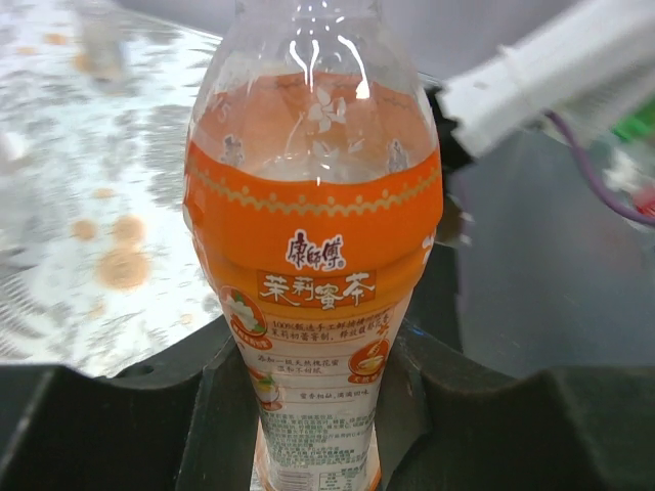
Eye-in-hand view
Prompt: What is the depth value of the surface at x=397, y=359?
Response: 8.5 centimetres.

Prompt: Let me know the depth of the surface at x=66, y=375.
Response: 3.8 centimetres.

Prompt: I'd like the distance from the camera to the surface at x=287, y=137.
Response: 6.8 centimetres.

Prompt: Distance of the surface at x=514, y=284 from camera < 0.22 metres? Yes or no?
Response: No.

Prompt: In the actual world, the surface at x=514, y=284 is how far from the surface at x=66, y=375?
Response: 54.4 centimetres.

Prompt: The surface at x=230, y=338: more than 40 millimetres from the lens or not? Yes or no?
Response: Yes.

